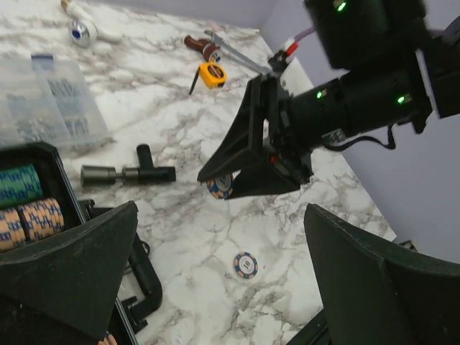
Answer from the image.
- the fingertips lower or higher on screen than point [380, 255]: higher
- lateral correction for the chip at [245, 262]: right
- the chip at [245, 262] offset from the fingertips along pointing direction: 9.5 cm
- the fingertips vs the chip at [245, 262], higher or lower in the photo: higher
